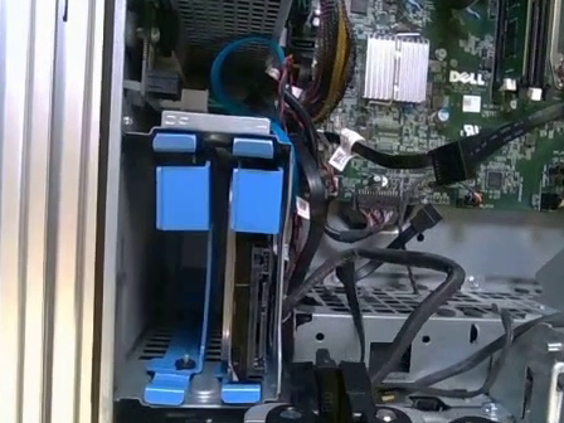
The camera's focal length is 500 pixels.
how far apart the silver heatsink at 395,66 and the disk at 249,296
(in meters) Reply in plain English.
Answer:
Looks like 0.206 m.
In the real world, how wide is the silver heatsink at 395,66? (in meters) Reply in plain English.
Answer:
Probably around 0.043 m.
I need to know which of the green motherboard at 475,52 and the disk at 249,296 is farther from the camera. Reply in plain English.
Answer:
The green motherboard is more distant.
